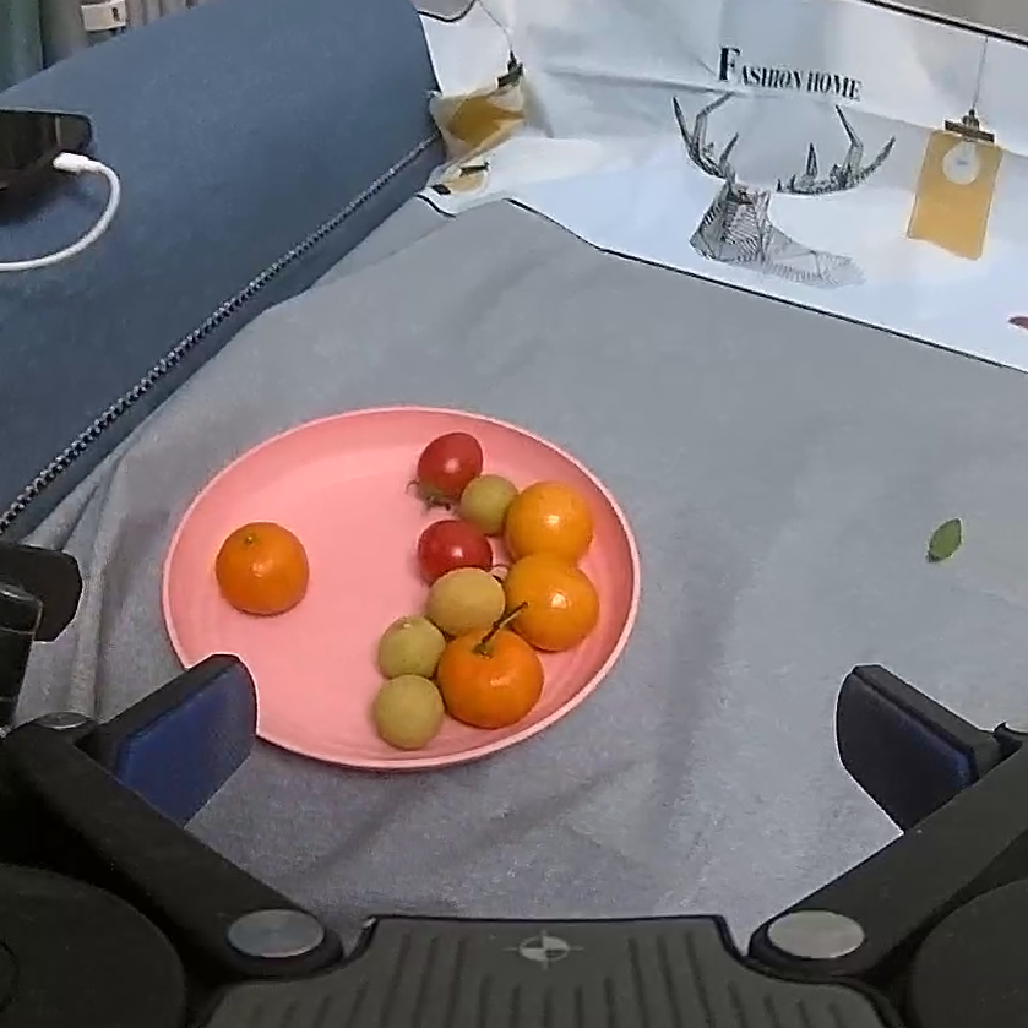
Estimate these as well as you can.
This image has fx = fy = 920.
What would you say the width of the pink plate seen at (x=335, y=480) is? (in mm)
Approximately 197 mm

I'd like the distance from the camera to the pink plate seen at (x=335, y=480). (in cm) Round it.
Approximately 43 cm

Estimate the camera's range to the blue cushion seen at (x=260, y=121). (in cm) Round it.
Approximately 50 cm

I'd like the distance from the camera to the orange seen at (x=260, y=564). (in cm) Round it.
Approximately 36 cm

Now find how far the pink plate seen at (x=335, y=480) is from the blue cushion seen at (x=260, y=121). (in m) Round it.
Approximately 0.23 m

